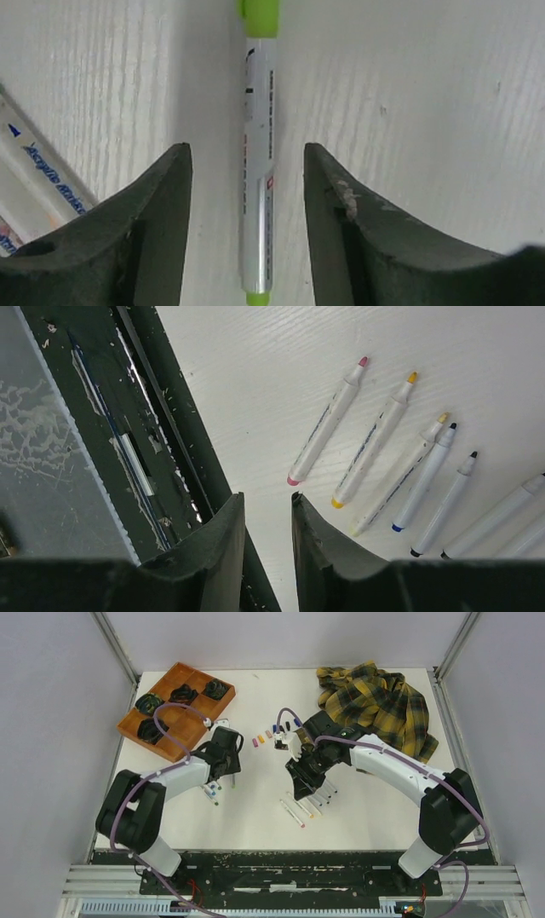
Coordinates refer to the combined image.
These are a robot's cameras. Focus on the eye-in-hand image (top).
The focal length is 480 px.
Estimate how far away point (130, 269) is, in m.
0.072
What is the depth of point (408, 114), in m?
0.174
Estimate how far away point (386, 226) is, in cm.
8.4
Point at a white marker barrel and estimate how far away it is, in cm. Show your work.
Pixel: (260, 154)
Edges: (256, 294), (260, 40)
Apparent size = sqrt((260 - 256)**2 + (294 - 40)**2) = 254 px
Real size ~ 9.2 cm
Distance = focal length * real size / apparent size = 480 * 9.2 / 254 = 17.4 cm
